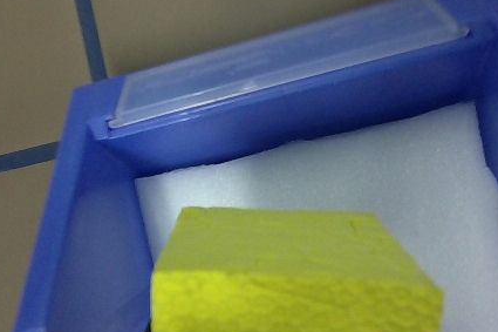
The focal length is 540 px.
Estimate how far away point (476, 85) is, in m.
0.243
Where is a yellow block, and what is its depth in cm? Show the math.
Pixel: (291, 307)
Edge pixels: (152, 306), (441, 306)
Size in the image = 441 - 152 = 289 px
Physical size ≈ 6.4 cm
Depth = focal length × physical size / size in the image = 540 × 6.4 / 289 = 12.0 cm
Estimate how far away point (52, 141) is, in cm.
31.7
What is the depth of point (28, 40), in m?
0.321
